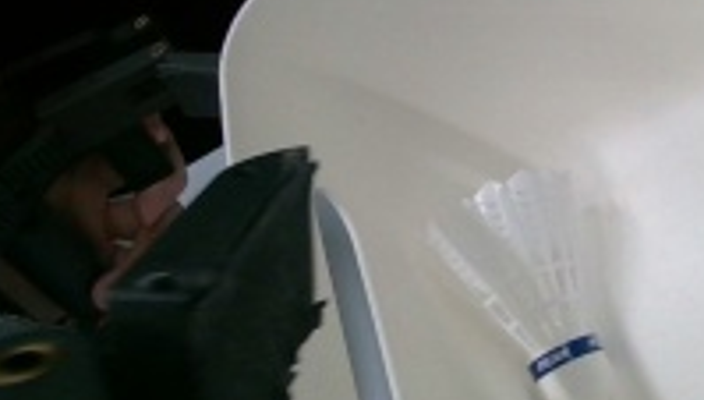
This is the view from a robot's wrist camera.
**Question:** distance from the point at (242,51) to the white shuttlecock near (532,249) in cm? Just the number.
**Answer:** 12.1

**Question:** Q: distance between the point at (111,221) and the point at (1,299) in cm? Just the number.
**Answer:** 4.9

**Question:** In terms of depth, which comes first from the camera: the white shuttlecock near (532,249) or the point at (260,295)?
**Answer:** point at (260,295)

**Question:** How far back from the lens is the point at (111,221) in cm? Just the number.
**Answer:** 31.0

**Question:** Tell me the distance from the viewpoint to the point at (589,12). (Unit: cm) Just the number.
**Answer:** 26.4

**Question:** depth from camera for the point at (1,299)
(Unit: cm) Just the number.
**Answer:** 27.4

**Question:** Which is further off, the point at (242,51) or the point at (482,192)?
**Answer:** point at (482,192)

